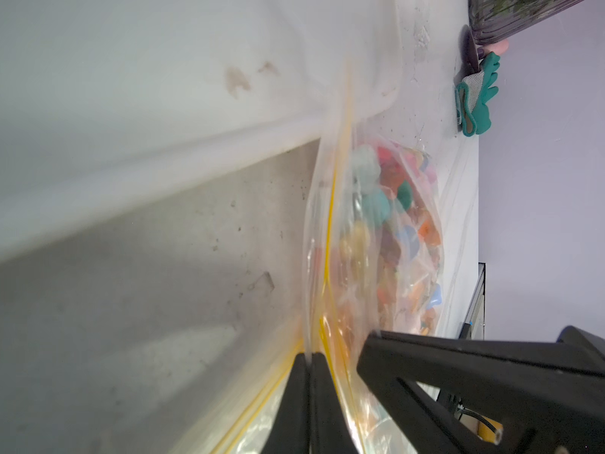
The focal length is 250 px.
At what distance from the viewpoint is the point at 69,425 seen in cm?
6.3

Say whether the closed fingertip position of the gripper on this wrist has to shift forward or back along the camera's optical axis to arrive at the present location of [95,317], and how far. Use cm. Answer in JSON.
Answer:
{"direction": "back", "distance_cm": 3.1}

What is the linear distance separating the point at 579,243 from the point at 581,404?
616 millimetres

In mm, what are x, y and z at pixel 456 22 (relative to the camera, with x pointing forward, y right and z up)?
(316, 198, 245)

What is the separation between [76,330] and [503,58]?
0.672 metres

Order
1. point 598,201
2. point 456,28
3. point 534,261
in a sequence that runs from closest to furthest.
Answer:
1. point 456,28
2. point 598,201
3. point 534,261

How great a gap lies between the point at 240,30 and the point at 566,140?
62.1 cm

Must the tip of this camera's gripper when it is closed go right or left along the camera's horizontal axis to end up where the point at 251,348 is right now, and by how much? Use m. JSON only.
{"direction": "left", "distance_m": 0.024}

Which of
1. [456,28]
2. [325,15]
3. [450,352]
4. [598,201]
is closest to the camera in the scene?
[450,352]

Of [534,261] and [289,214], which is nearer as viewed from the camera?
[289,214]

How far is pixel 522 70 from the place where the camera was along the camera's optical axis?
0.452m

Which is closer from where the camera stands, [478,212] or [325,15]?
[325,15]

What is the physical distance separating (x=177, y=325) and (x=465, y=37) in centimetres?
48.0

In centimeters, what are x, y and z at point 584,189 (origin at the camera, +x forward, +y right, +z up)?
(44.6, 51.9, 6.4)

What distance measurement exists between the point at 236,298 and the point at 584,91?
0.644 meters

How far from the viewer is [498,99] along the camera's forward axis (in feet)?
1.581

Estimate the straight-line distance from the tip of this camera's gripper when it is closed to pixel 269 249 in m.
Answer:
0.045

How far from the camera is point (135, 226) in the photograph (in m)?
0.069

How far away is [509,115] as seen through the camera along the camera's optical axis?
478 millimetres

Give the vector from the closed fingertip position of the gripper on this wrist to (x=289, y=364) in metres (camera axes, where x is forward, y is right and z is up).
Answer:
(0.023, -0.010, -0.010)

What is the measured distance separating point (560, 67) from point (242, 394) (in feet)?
2.148

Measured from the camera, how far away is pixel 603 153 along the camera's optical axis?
1.373 ft

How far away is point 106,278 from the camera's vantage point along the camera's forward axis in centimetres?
6.6

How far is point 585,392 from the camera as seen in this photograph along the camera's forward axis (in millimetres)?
70

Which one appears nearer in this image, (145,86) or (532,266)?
(145,86)

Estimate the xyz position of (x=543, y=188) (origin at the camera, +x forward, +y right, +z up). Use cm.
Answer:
(47.8, 47.2, 7.0)

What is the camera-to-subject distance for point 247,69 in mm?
86
